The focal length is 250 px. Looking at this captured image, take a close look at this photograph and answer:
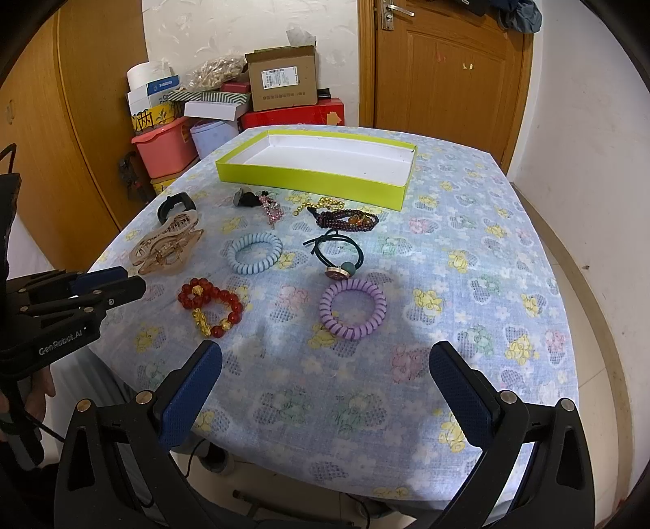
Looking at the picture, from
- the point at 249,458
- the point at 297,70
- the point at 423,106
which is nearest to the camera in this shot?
the point at 249,458

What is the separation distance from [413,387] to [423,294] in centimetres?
8.0

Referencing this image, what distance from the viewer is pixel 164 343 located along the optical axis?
0.172 metres

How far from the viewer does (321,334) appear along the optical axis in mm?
179

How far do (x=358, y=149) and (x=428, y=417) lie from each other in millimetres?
388

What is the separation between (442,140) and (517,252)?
349 millimetres

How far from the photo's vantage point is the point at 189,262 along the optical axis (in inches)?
9.27

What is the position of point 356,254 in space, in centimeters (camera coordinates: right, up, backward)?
(3.1, 1.7, -23.1)

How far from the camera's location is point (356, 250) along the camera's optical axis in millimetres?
236

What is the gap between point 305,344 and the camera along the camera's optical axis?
0.574 ft

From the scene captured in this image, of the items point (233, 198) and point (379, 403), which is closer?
point (379, 403)

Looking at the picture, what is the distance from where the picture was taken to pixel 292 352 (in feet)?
0.560

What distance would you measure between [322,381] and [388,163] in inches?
13.13

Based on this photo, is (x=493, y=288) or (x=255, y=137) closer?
(x=493, y=288)

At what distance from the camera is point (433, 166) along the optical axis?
0.358 meters

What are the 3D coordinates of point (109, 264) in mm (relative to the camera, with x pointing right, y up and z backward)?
(-288, 12, -244)

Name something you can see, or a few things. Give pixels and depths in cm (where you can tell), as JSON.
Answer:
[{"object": "small gold chain", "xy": [320, 203]}, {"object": "bead", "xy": [339, 252], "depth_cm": 23.5}, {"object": "purple spiral hair tie", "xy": [352, 308]}, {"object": "pink rhinestone clip", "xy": [271, 209], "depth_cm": 28.2}, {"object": "dark beaded bracelet", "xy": [345, 220]}, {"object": "wooden door", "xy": [447, 64]}]

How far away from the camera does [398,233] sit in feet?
0.816
